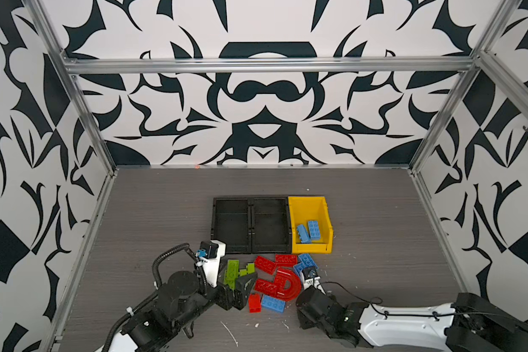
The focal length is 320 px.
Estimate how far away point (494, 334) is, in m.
0.481
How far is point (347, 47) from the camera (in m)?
0.934
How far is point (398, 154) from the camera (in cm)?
124.6
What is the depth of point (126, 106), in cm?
107.9
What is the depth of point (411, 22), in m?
0.878
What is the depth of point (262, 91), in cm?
105.1
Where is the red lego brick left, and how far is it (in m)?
(261, 263), 0.957 m
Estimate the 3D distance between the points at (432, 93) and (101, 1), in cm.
101.7
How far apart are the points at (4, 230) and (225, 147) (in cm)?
72.3
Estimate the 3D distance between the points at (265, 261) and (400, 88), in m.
0.711
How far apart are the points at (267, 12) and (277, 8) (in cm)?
2.8
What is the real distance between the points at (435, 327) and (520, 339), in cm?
10.9
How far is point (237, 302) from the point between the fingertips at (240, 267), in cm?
10.2
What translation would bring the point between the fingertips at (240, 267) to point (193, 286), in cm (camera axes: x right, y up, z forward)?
-7.9, 0.2, -18.2
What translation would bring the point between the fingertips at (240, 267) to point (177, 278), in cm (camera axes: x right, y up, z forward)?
-11.0, 1.5, -17.3
